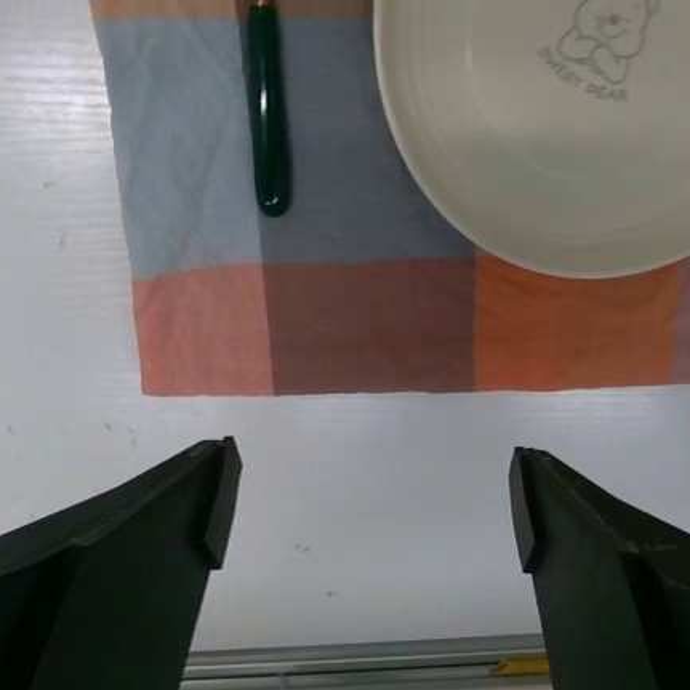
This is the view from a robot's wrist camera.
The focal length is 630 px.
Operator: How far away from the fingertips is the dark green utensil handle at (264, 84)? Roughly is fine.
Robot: 18 centimetres
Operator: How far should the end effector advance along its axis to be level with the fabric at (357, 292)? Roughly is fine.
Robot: 15 centimetres
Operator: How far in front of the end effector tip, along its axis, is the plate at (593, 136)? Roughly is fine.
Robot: 18 centimetres
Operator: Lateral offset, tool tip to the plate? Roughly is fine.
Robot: 9 centimetres right
